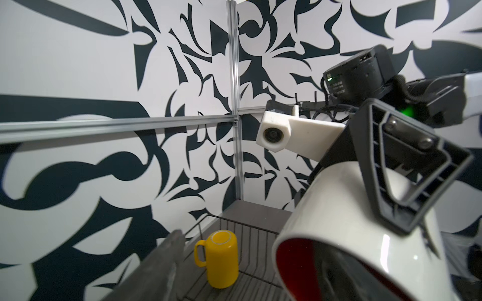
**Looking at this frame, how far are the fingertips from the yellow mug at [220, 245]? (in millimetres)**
~374 millimetres

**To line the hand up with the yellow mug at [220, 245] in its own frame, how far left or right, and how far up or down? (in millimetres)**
left 63 millimetres, down 307 millimetres

